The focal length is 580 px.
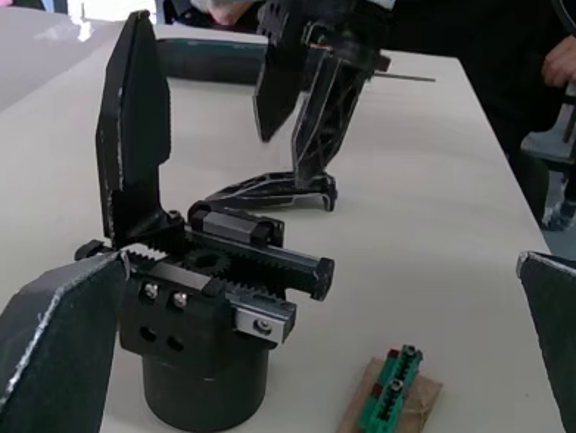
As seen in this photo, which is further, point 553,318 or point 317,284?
point 317,284

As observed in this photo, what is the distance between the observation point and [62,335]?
72 mm

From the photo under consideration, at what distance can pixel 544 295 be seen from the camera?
9.0 centimetres

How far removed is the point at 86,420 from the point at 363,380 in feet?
0.564

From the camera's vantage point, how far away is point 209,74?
557 mm

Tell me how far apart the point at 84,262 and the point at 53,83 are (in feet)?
1.587

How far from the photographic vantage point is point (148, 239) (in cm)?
20.3

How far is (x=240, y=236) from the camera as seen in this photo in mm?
210

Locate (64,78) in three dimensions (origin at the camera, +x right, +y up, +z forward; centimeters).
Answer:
(-20.4, 12.5, 53.1)

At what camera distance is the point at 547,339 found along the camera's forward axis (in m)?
0.090

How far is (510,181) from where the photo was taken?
423 millimetres

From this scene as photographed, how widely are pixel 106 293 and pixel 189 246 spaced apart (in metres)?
0.121

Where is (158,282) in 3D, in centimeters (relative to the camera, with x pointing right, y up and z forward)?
(-3.9, -2.0, 17.7)

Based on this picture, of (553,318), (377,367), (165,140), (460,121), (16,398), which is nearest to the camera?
(16,398)

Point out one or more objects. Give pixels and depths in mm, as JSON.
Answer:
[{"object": "electric screwdriver", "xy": [214, 58], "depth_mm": 550}]

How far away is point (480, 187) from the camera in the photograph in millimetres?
408

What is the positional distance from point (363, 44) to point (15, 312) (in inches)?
9.55
